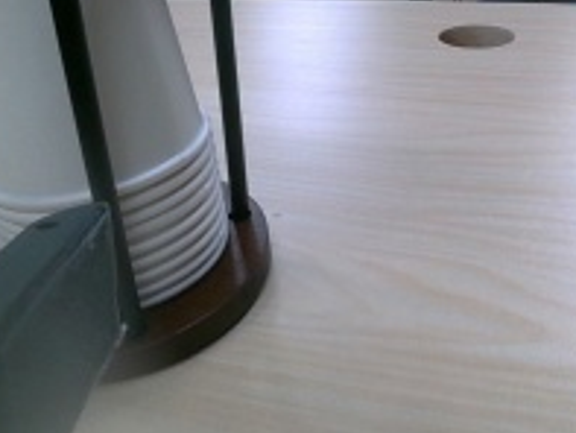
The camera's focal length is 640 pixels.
Input: How far is pixel (89, 182) located from pixel (255, 264)? Measure in m. Digits only.
Output: 0.066
Input: What distance separates pixel (89, 182) from the camera? Measure in m. Digits only.
Output: 0.171
Input: For this photo, is pixel (255, 264) or pixel (317, 65) closer to the camera?
Output: pixel (255, 264)
Input: How far is it from pixel (413, 54) over to pixel (317, 65)? Measure in m. Digits only.
Output: 0.062
Input: Estimate the real-world distance between pixel (135, 320) and pixel (428, 229). Measure in m. Digits only.
Output: 0.114
